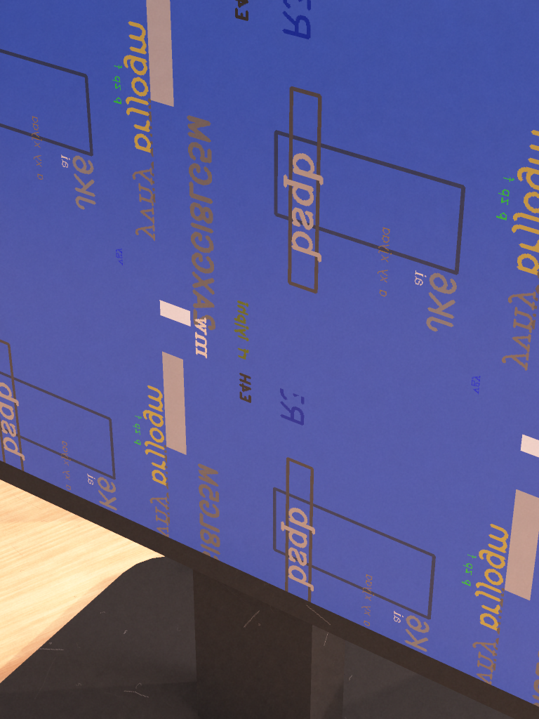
From pixel <438, 512>, how far is pixel <425, 108> (centimeters)? Round it. Digits only.
Answer: 14
From pixel <125, 489>, how far is pixel <206, 485> (centimeters)? Round it. Digits only.
Answer: 4
From pixel <275, 472>, how far is pixel <294, 631> (centimeters)? Round it. Digits only.
Answer: 8
Depth-wise, which is further back, pixel <425, 108> or pixel <294, 631>?
Answer: pixel <294, 631>
I'd like to know which is nearer the camera: pixel <350, 316> or pixel <125, 489>.
Answer: pixel <350, 316>
